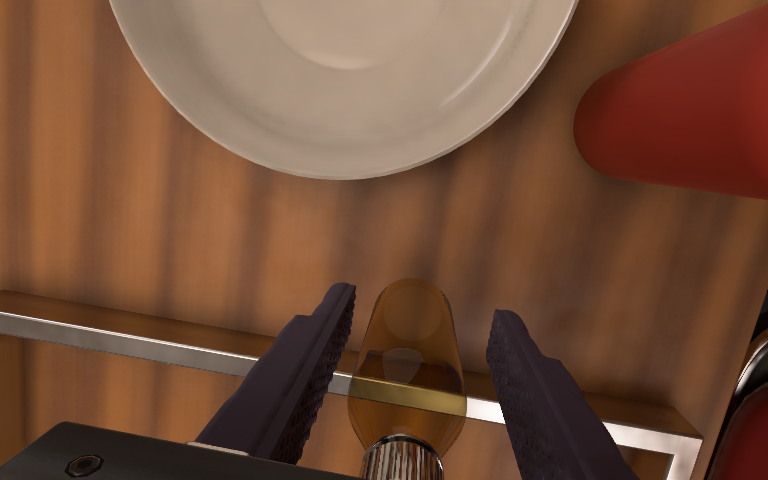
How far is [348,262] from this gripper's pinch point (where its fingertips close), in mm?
82

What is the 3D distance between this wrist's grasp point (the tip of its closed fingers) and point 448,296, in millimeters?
71

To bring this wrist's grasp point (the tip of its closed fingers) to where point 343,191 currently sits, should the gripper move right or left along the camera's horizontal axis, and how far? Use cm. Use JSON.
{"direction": "left", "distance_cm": 4.1}

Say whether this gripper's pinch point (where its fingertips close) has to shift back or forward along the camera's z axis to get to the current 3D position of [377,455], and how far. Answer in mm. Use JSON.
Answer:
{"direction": "back", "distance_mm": 72}

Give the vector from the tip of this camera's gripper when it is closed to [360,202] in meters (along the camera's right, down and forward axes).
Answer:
(-0.031, -0.059, 0.061)

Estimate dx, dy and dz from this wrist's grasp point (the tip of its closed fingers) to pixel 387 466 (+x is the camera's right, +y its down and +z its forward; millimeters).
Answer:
(-16, 26, -79)

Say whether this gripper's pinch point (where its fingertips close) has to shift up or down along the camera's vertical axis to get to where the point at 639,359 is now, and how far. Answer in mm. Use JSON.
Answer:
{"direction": "down", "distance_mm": 35}

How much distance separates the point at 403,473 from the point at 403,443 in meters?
0.013

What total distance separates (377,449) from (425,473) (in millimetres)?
18

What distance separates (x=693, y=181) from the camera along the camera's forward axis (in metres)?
0.157

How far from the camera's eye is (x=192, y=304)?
0.288 m

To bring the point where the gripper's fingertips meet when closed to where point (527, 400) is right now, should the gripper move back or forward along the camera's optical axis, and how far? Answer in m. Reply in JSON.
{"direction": "back", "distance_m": 0.070}

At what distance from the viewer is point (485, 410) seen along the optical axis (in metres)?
0.252

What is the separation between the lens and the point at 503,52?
0.724 feet

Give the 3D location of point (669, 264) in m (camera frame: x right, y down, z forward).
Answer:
(0.164, 0.014, 0.257)

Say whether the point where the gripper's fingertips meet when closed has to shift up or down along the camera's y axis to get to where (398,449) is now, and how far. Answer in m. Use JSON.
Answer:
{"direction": "down", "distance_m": 0.024}

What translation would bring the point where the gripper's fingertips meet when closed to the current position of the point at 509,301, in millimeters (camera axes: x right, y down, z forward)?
(59, 0, 65)

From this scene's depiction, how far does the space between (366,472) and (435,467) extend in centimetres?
2.0

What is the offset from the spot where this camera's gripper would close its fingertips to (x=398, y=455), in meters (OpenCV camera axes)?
(-0.013, 0.025, -0.076)

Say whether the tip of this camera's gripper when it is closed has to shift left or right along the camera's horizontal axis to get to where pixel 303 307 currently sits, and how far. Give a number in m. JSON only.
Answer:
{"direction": "left", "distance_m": 0.068}
